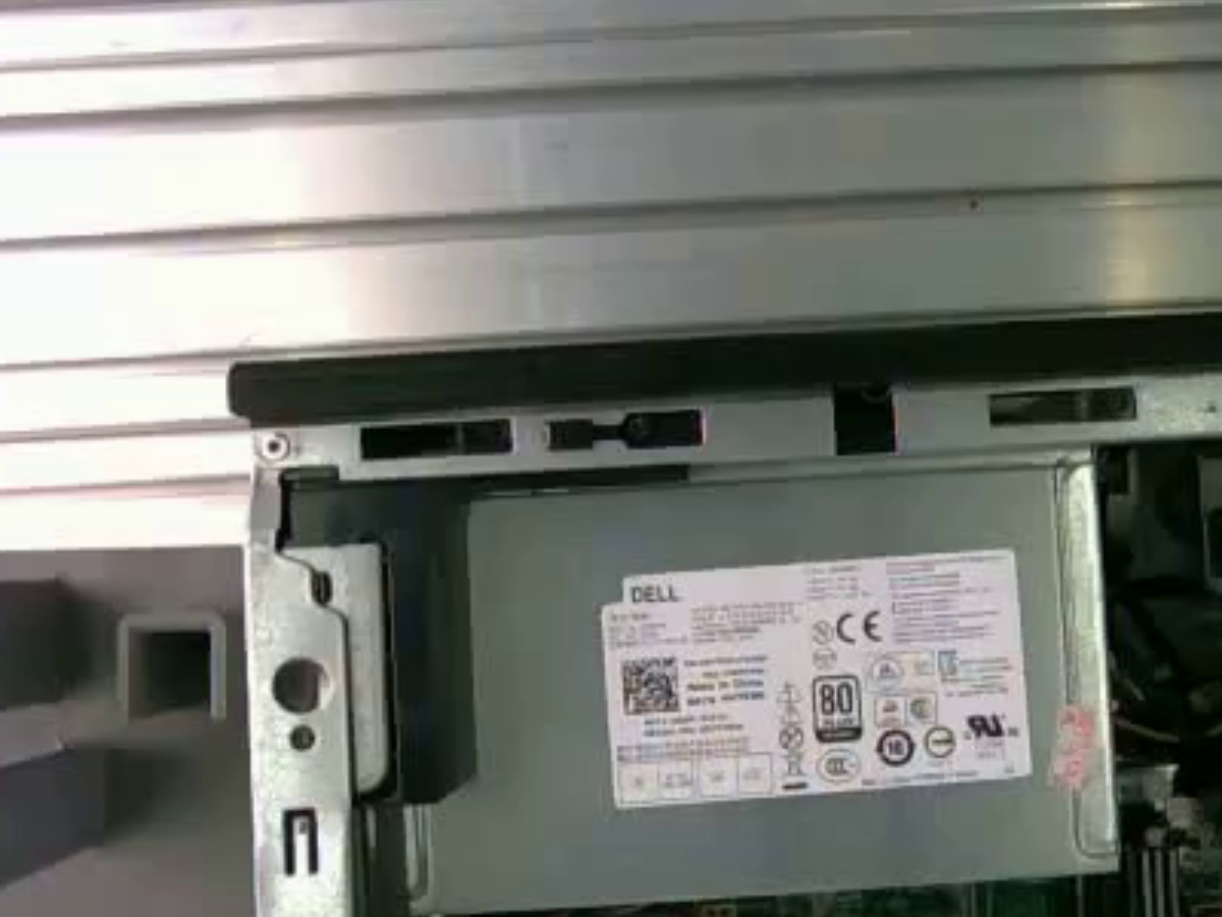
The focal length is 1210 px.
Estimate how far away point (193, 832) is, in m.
0.368
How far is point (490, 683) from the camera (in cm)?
22.1
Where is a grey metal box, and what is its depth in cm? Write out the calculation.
Pixel: (533, 832)
Endpoints: (473, 701), (1104, 660)
Apparent size = sqrt((1104 - 473)^2 + (701 - 660)^2) = 632 px
Physical size ≈ 11.6 cm
Depth = focal length * physical size / apparent size = 1210 * 11.6 / 632 = 22.2 cm
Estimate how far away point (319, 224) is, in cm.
38.1
